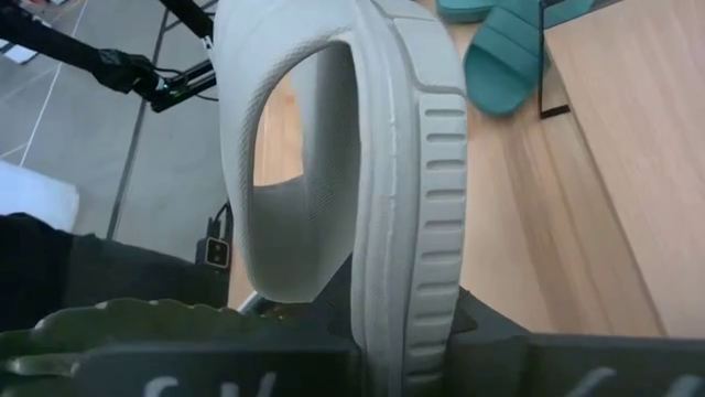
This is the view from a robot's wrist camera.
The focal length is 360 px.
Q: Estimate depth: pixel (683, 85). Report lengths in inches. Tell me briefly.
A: Pixel (683, 85) appears at a camera distance of 10.3 inches.
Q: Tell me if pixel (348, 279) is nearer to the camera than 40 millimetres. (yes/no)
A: No
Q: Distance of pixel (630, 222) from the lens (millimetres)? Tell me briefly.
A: Pixel (630, 222) has a depth from the camera of 243 millimetres.
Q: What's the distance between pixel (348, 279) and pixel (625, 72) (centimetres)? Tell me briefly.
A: The segment joining pixel (348, 279) and pixel (625, 72) has a length of 32.3 centimetres.
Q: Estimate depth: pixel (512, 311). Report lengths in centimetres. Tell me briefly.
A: Measured from the camera, pixel (512, 311) is 38.2 centimetres away.
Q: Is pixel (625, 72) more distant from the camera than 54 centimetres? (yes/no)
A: No
